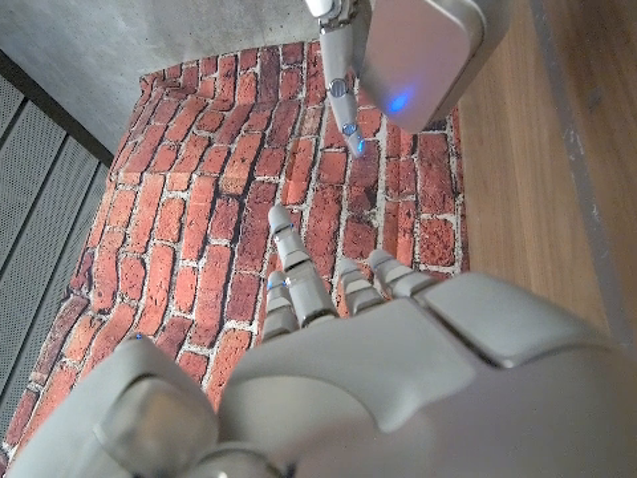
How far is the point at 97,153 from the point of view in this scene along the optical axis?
1.399m

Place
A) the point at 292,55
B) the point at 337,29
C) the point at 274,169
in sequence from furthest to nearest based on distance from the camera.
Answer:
the point at 292,55 > the point at 274,169 > the point at 337,29

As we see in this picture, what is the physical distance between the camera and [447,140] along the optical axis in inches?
25.77

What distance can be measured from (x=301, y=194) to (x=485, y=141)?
0.323 metres

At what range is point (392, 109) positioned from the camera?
0.244m

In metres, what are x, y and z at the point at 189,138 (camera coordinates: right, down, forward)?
(-0.334, -0.236, 0.726)

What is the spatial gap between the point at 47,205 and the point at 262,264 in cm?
124.6

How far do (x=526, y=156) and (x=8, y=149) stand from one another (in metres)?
1.587

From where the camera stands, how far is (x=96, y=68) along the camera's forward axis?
1.034 metres

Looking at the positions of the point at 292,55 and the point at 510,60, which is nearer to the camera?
the point at 510,60

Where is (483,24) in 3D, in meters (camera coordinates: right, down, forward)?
(0.082, -0.099, 0.164)

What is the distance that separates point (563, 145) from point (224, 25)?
3.001 feet

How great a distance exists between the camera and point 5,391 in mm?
1019

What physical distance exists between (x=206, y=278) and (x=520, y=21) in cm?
60.4

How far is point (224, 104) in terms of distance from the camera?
0.841m

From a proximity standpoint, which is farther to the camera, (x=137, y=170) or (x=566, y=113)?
(x=137, y=170)

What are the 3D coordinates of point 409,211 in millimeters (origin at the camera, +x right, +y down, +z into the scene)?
(169, -47, 593)

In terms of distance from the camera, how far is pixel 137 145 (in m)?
0.726

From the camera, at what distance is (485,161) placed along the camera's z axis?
0.507m

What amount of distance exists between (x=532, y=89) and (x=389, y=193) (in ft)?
0.891

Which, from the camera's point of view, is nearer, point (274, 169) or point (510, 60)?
point (510, 60)

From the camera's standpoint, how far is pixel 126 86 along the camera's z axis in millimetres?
1102

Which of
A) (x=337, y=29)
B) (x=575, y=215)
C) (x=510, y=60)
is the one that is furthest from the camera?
(x=510, y=60)
